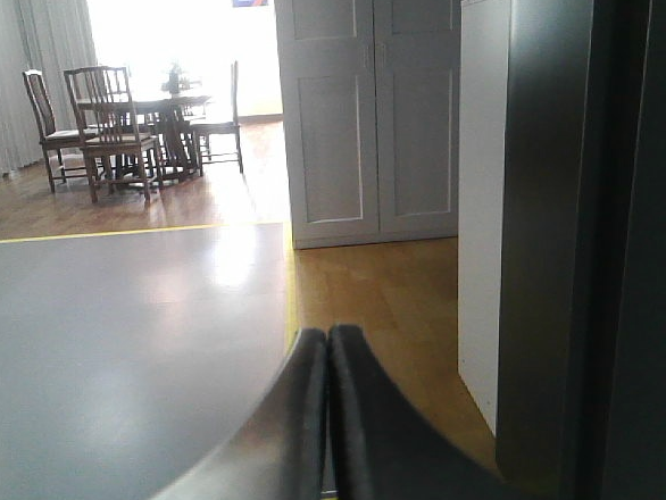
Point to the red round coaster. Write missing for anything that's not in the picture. missing
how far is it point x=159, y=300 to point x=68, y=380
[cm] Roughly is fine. roughly 58cm
